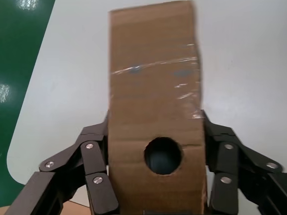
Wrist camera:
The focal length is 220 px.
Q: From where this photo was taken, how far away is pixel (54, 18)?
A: approx. 41.9 centimetres
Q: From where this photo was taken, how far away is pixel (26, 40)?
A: approx. 42.1 centimetres
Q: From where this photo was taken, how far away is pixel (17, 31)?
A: approx. 42.8 centimetres
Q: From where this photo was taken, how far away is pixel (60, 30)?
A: approx. 41.2 centimetres
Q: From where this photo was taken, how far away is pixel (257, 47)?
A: approx. 35.2 centimetres
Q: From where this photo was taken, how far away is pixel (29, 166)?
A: approx. 36.9 centimetres
